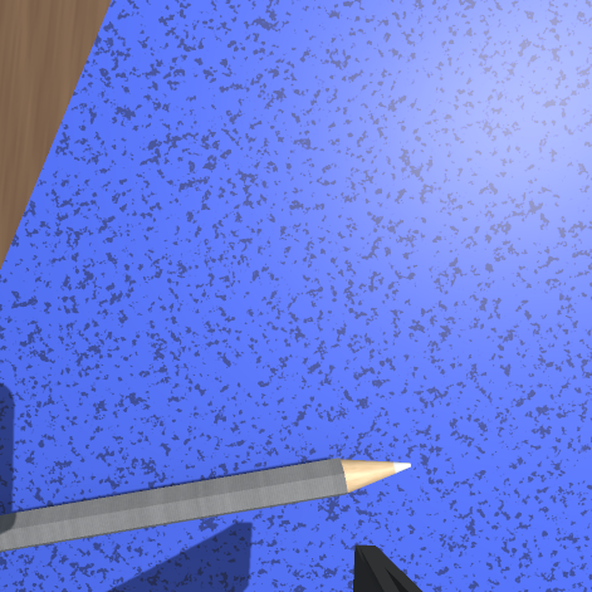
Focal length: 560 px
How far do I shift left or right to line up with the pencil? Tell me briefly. Maybe 0.5 centimetres to the left.
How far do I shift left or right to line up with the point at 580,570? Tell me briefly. Maybe 10.9 centimetres to the right.
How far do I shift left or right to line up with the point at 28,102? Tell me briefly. Maybe 4.2 centimetres to the left.
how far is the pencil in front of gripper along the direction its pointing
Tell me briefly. It's 3.6 centimetres.
